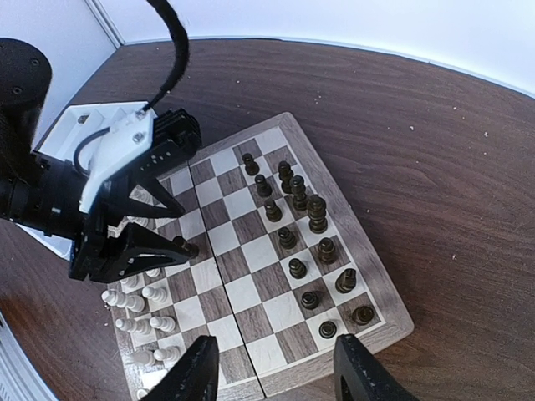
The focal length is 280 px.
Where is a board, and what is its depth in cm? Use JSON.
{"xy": [236, 294], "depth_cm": 25.5}
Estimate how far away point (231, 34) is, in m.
0.540
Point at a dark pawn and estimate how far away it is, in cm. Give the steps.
Location: (264, 190)
Edges: (257, 175), (267, 197)
Span in pixels = √((267 - 257)² + (197 - 175)²) = 24 px
Physical span ≈ 2.5 cm
Distance = focal length · physical span / span in pixels = 280 · 2.5 / 24 = 29.2 cm
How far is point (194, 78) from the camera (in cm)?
47.4
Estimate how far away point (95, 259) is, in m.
0.171
